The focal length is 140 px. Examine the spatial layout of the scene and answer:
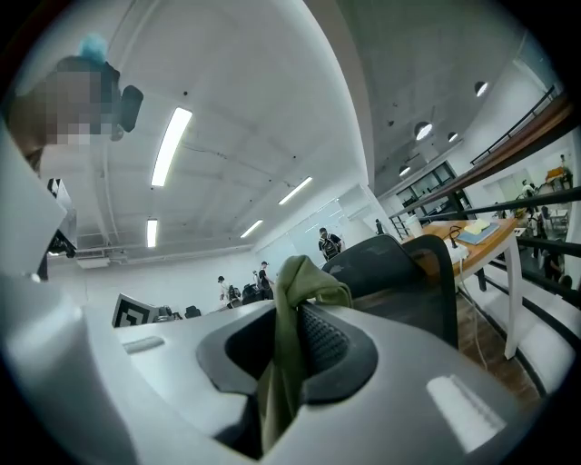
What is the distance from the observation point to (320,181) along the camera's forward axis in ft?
15.054

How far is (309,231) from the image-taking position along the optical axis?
4954mm

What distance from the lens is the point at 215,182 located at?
3.195 metres

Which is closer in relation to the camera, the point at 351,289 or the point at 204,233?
the point at 351,289

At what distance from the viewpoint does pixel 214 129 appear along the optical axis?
196.9 cm

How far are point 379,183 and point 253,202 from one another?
542.6cm

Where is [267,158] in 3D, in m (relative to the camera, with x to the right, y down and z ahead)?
(-0.610, -1.986, 3.320)

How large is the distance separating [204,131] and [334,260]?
2956 mm

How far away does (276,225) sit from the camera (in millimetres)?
5671

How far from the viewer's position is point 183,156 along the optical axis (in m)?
2.099

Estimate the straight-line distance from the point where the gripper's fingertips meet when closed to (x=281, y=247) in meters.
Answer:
5.441

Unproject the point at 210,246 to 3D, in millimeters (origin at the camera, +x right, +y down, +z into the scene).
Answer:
(-2924, 465, 4565)

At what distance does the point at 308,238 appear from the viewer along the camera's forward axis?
496.6cm

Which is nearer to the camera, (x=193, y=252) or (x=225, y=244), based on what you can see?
(x=193, y=252)

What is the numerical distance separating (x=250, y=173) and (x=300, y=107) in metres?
2.090

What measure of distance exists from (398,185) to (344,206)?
3.100 m

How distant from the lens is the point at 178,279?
364.0 cm

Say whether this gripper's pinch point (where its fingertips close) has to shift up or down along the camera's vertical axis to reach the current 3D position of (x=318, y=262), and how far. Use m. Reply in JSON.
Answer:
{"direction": "down", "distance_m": 0.947}

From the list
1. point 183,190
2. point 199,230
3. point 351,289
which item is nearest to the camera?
point 351,289

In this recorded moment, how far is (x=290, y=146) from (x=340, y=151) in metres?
1.857

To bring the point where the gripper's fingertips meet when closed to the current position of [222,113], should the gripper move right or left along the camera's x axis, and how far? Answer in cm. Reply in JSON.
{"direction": "left", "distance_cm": 116.4}

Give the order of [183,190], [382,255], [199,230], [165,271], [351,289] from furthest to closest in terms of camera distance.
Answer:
1. [199,230]
2. [165,271]
3. [183,190]
4. [351,289]
5. [382,255]

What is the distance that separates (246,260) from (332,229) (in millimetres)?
3966

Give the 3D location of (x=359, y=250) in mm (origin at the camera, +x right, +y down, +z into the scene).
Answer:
(225, 53, 415)

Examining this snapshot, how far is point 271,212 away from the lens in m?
5.708

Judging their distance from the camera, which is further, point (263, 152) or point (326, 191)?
point (326, 191)

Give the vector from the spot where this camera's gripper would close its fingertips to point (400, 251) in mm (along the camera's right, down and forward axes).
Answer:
(292, -8, 191)
